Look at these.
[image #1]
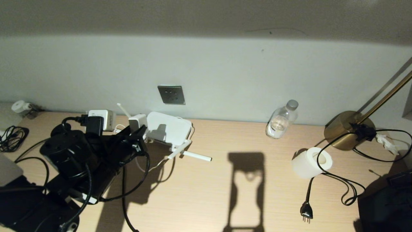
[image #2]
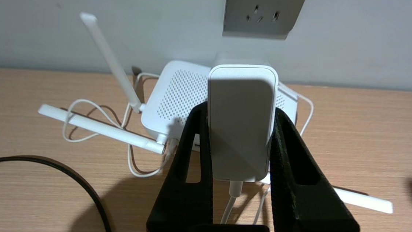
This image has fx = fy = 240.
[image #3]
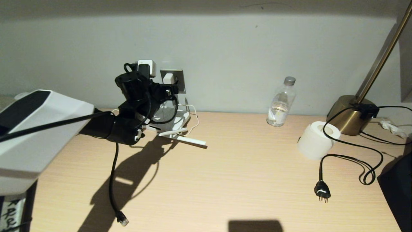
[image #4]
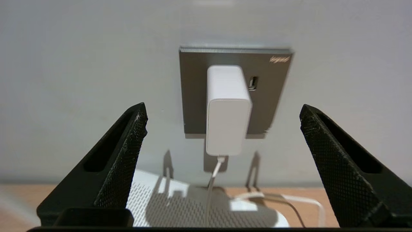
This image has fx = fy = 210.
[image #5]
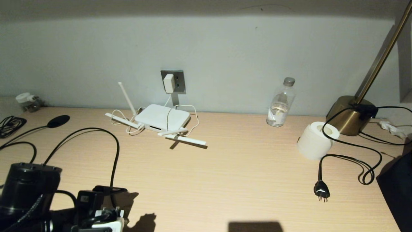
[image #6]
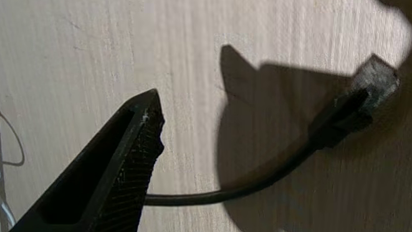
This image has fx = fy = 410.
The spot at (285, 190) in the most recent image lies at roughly 185 millimeters from the camera.
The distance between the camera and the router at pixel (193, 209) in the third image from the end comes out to 226 millimeters.
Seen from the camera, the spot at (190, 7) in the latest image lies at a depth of 182 millimeters.
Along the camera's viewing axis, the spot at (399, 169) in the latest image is 140 millimeters out.
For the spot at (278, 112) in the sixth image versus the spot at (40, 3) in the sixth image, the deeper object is the spot at (40, 3) in the sixth image.
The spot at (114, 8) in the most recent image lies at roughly 218 millimeters from the camera.
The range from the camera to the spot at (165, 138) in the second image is 315 millimeters.
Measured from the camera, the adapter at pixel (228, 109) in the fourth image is 142 millimeters away.
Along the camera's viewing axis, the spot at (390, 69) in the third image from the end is 187 millimeters out.
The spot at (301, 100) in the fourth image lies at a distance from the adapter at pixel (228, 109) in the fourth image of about 104 millimeters.
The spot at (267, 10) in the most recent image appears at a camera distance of 155 millimeters.
